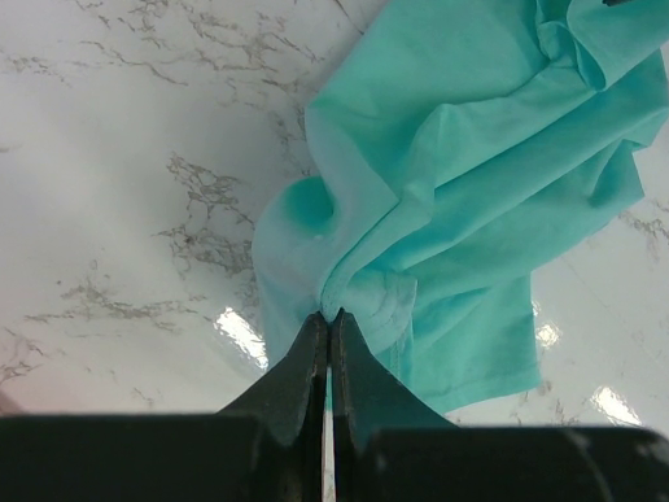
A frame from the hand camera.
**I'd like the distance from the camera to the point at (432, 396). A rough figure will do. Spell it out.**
Three hundred sixty-five millimetres

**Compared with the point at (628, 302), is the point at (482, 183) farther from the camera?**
No

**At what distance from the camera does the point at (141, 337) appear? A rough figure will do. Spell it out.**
Three hundred forty-six millimetres

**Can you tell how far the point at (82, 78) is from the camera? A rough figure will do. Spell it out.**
Three hundred twenty-six millimetres

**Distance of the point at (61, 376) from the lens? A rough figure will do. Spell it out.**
Three hundred forty-one millimetres

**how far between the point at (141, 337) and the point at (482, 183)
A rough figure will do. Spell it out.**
Two hundred fifty millimetres

